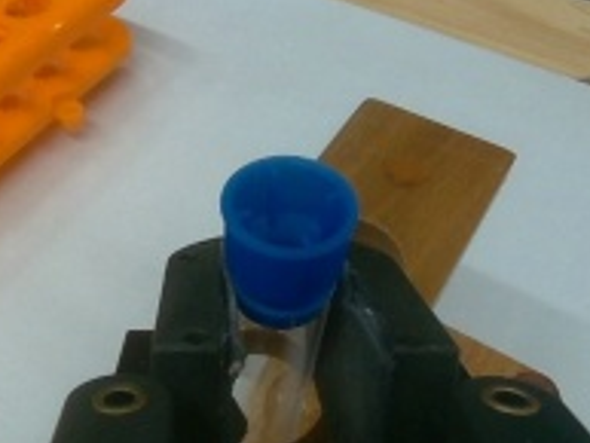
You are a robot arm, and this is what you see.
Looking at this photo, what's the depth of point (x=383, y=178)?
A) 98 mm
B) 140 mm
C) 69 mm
B

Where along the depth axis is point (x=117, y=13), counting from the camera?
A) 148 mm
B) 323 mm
B

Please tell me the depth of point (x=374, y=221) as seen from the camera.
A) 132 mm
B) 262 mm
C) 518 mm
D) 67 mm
A

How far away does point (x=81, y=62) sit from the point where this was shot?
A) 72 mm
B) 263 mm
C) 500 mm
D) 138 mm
B

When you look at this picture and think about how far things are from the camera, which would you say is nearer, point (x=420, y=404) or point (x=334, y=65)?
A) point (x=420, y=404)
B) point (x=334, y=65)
A

